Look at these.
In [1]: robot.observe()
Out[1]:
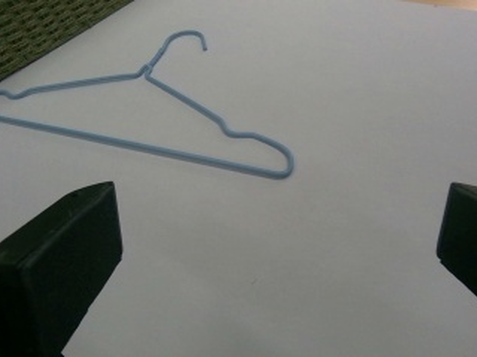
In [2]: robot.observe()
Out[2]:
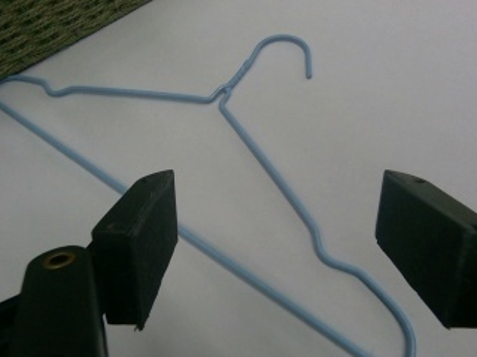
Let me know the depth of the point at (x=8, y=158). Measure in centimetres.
~26.5cm
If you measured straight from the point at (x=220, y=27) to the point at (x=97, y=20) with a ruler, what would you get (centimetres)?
~12.3cm
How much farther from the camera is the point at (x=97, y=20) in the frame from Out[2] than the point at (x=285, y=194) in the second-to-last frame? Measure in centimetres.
7.3cm
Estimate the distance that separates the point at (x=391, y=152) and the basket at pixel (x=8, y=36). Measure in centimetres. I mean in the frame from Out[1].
~44.7cm
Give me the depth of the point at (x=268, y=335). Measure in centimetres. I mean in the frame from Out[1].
~19.0cm
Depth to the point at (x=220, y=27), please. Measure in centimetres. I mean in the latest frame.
~31.3cm
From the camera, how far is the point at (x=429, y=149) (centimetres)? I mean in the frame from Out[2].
~22.7cm
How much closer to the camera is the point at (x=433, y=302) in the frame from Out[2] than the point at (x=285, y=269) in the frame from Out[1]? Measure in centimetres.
13.6cm
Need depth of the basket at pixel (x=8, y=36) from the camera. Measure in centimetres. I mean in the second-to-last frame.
~39.2cm
